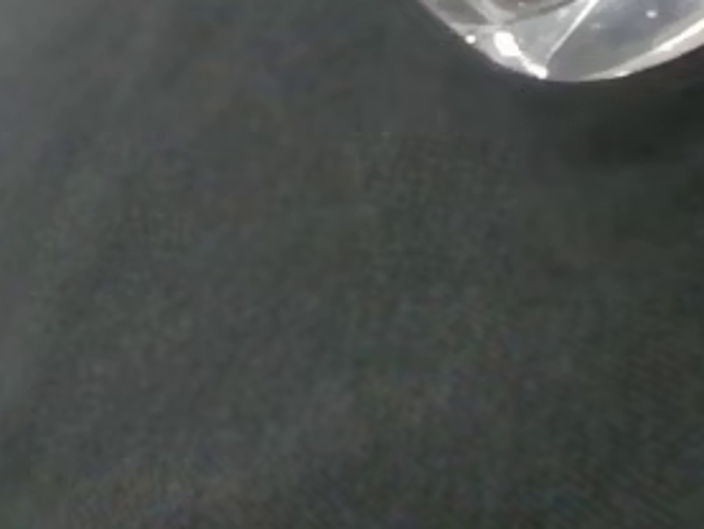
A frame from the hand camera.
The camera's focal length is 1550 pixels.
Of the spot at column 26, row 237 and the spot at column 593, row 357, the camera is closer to the spot at column 593, row 357.
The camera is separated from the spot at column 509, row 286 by 0.141 meters.
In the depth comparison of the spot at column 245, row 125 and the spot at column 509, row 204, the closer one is the spot at column 509, row 204.
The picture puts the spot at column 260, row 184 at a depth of 0.196 meters.
